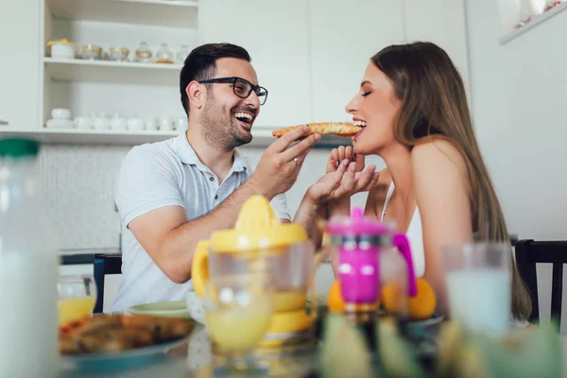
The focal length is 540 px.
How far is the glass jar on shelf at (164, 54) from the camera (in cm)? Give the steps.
Edges: (164, 43), (164, 63)
Real span ≈ 11.2 cm
Apparent span = 63 − 43 = 20 px
Depth = focal length × real span / apparent span = 540 × 11.2 / 20 = 302.4 cm
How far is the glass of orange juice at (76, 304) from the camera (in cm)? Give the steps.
Edges: (63, 276), (63, 327)
Real span ≈ 7.2 cm
Apparent span = 327 − 276 = 51 px
Depth = focal length × real span / apparent span = 540 × 7.2 / 51 = 76.2 cm
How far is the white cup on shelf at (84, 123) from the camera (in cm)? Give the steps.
Edges: (73, 122), (93, 122)
Real span ≈ 9.7 cm
Apparent span = 93 − 73 = 20 px
Depth = focal length × real span / apparent span = 540 × 9.7 / 20 = 261.9 cm
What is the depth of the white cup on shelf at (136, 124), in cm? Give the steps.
Edges: (127, 124), (144, 124)
Real span ≈ 9.1 cm
Apparent span = 144 − 127 = 17 px
Depth = focal length × real span / apparent span = 540 × 9.1 / 17 = 289.1 cm
